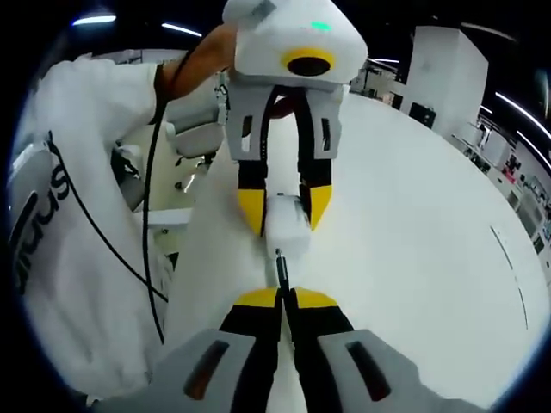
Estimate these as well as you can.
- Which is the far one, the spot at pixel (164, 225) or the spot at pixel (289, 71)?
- The spot at pixel (164, 225)
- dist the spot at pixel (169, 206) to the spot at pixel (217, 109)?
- 90.5 cm
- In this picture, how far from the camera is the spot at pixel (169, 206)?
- 120.2 cm
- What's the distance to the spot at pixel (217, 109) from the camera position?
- 132.1 cm
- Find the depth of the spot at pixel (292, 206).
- 15.8 cm
